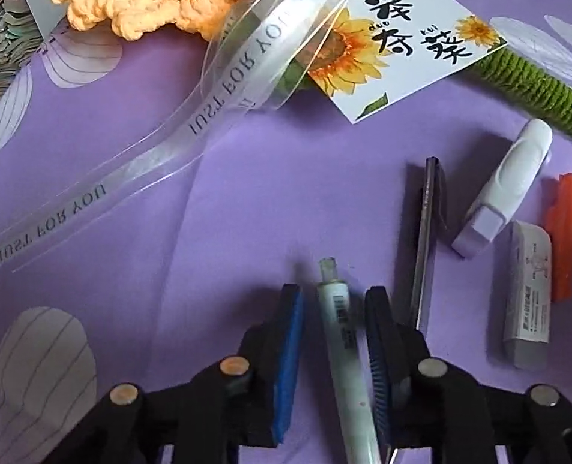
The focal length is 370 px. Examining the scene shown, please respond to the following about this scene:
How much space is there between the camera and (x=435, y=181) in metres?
0.139

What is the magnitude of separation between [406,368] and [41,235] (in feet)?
0.530

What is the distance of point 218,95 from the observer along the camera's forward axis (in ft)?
0.492

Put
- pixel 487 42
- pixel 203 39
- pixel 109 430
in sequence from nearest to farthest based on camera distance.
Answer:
pixel 109 430, pixel 487 42, pixel 203 39

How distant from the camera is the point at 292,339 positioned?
97 mm

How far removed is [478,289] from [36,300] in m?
0.183

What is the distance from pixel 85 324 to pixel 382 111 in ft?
0.535

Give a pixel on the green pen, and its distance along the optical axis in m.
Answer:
(352,388), 0.109 m

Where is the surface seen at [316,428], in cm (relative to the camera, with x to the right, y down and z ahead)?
(0.8, 6.5, 10.9)

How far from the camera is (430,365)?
0.075 m

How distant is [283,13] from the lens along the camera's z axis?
128 millimetres

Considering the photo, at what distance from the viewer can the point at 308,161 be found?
6.13 inches

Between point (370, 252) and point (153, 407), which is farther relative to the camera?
point (370, 252)

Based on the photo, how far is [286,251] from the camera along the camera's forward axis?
13.8 cm

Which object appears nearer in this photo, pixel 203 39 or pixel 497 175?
pixel 497 175

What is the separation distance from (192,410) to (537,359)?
0.378 ft

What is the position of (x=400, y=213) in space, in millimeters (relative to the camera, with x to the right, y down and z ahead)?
(46, -7, 142)

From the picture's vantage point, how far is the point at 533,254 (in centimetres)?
12.1
